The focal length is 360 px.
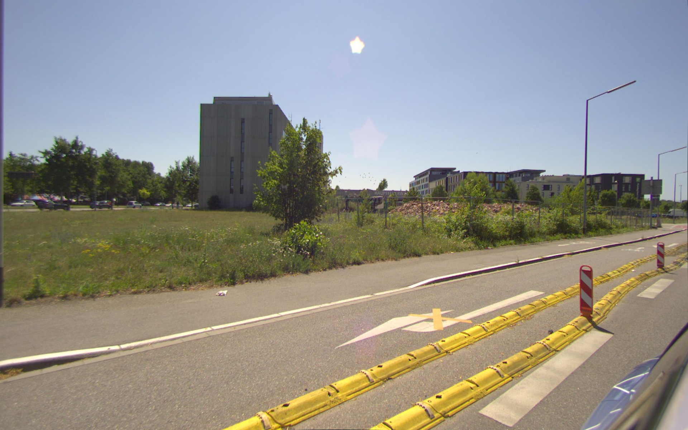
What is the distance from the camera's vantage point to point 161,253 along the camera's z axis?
376 inches

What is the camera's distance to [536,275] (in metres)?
8.46

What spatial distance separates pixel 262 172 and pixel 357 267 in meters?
9.48

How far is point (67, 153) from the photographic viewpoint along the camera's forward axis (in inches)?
1991

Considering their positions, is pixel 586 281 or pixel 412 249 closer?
pixel 586 281

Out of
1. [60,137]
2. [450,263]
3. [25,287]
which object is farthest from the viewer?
[60,137]

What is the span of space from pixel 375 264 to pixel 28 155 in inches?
3669

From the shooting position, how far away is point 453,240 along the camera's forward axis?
1304 centimetres

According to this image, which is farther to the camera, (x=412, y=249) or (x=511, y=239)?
(x=511, y=239)

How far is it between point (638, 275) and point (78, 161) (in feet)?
202

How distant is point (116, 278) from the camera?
6301 mm

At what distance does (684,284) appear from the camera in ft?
24.8

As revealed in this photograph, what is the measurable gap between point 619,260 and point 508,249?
328 centimetres

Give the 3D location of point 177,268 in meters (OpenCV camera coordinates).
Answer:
(-3.35, 1.16, 7.36)

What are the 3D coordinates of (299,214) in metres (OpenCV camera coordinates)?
(-1.78, 0.17, 15.78)

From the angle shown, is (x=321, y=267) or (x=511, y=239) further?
(x=511, y=239)

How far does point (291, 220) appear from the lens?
1668 cm

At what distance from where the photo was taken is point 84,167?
172 ft

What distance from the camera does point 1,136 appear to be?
4.77 m

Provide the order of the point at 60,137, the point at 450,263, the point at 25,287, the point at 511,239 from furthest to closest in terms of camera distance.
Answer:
the point at 60,137 → the point at 511,239 → the point at 450,263 → the point at 25,287

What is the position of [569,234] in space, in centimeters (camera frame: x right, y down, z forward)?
(1309, 129, 2026)

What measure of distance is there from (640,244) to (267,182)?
18.9 meters

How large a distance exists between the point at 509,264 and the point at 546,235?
32.7 feet
